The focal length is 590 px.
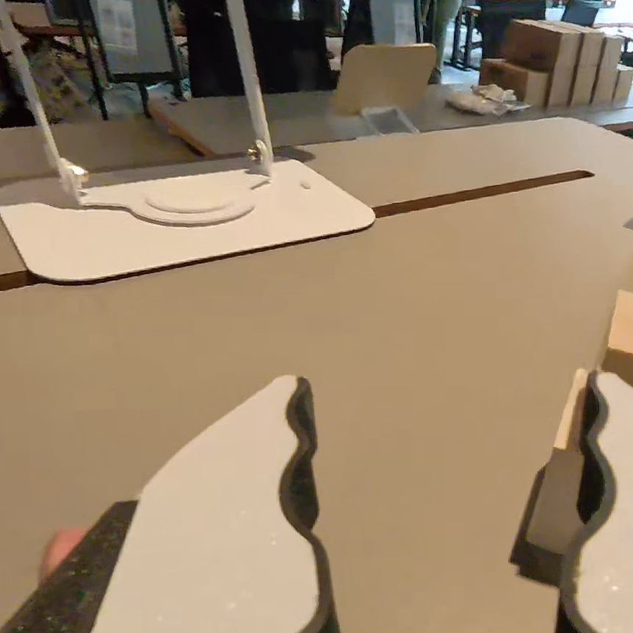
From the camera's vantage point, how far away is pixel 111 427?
0.903ft

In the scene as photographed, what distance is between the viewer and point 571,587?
0.218 ft

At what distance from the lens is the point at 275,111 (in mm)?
2309

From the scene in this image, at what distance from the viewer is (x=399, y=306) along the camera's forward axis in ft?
1.181

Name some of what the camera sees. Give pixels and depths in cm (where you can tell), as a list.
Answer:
- white stand (175, 199): 47.1 cm
- grey table (205, 413)

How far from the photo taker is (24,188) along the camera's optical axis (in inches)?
19.79

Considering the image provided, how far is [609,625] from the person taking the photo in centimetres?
6.0

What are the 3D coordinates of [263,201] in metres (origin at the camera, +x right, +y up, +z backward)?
(-0.030, 0.079, -0.490)

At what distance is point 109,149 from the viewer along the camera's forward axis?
2.045 m

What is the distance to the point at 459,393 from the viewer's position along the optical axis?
28.6 centimetres
